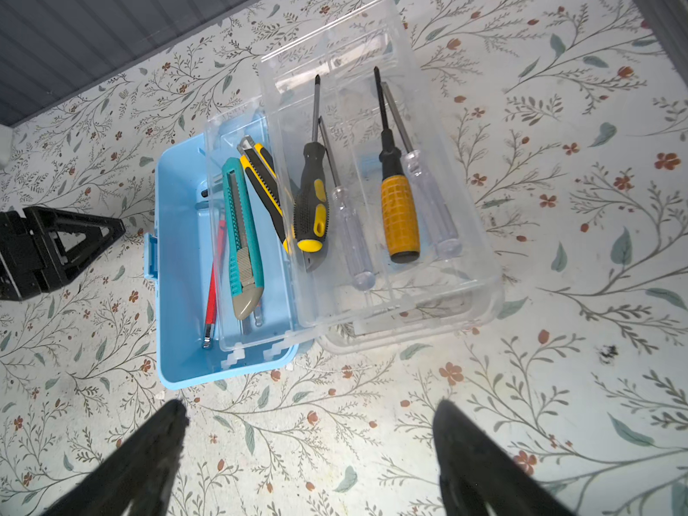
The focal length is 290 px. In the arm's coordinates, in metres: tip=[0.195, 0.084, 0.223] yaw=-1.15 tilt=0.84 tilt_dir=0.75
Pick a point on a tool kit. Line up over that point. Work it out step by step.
Tool kit: pixel (354, 262)
Going straight down, the gripper lands at: (380, 371)
Gap right in the picture ≈ 0.002 m
Gap up in the picture ≈ 0.074 m
Picture right, in the arm's axes = (cos(yaw), sin(yaw)) = (cos(-1.15), sin(-1.15)) = (0.408, -0.913)
Picture up, in the arm's axes = (-sin(yaw), cos(yaw)) = (0.913, 0.408)
Move = gap right × picture right + gap up × picture up = 0.002 × (0.408, -0.913) + 0.074 × (0.913, 0.408) = (0.068, 0.028) m
New position = tip + move = (0.195, 0.084) + (0.068, 0.028) = (0.263, 0.112) m
Distance to move = √(0.068² + 0.028²) = 0.074 m
Already lined up (within 0.02 m)? 0.074 ≥ 0.02, so no
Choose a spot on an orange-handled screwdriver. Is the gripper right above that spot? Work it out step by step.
Orange-handled screwdriver: pixel (400, 222)
Going straight down, the gripper lands at: (380, 371)
Gap right in the picture ≈ 0.035 m
Gap up in the picture ≈ 0.093 m
Picture right, in the arm's axes = (cos(yaw), sin(yaw)) = (cos(-1.15), sin(-1.15)) = (0.408, -0.913)
Picture up, in the arm's axes = (-sin(yaw), cos(yaw)) = (0.913, 0.408)
Move = gap right × picture right + gap up × picture up = 0.035 × (0.408, -0.913) + 0.093 × (0.913, 0.408) = (0.099, 0.006) m
New position = tip + move = (0.195, 0.084) + (0.099, 0.006) = (0.294, 0.090) m
Distance to move = √(0.099² + 0.006²) = 0.099 m
Lined up (within 0.02 m)? 0.099 ≥ 0.02, so no
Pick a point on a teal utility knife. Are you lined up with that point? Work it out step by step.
Teal utility knife: pixel (245, 256)
Going straight down, the gripper lands at: (380, 371)
Gap right in the picture ≈ -0.104 m
Gap up in the picture ≈ 0.097 m
Picture right, in the arm's axes = (cos(yaw), sin(yaw)) = (cos(-1.15), sin(-1.15)) = (0.408, -0.913)
Picture up, in the arm's axes = (-sin(yaw), cos(yaw)) = (0.913, 0.408)
Move = gap right × picture right + gap up × picture up = -0.104 × (0.408, -0.913) + 0.097 × (0.913, 0.408) = (0.046, 0.135) m
New position = tip + move = (0.195, 0.084) + (0.046, 0.135) = (0.241, 0.219) m
Distance to move = √(0.046² + 0.135²) = 0.143 m
Lined up (within 0.02 m)? 0.143 ≥ 0.02, so no
